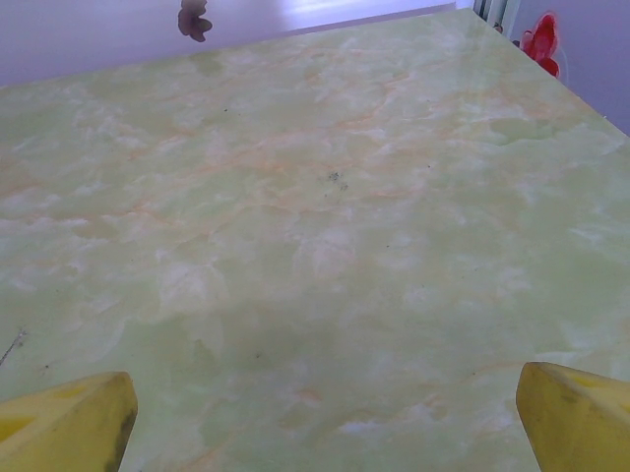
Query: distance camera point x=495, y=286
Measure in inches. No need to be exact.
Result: 7 in
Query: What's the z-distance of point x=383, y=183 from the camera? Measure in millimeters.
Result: 232 mm
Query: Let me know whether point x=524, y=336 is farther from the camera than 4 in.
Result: yes
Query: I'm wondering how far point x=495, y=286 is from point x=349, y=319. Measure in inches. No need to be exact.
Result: 3 in
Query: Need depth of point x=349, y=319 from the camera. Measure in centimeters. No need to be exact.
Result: 17 cm
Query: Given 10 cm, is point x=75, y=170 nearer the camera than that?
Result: no
